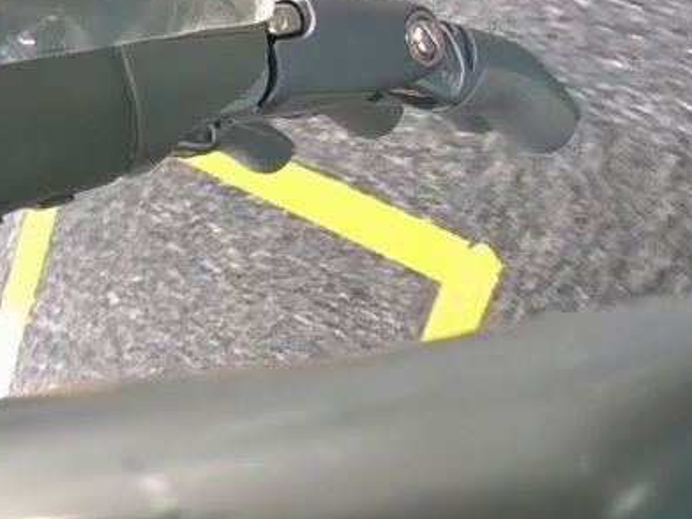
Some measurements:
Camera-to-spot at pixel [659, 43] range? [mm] 428mm
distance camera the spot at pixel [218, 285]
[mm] 546mm
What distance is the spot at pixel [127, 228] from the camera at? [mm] 580mm
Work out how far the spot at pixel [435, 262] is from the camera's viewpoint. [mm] 481mm
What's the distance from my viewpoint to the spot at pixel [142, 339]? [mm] 572mm
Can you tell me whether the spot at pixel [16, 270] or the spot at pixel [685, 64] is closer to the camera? The spot at pixel [685, 64]
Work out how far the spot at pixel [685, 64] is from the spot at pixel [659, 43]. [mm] 19mm
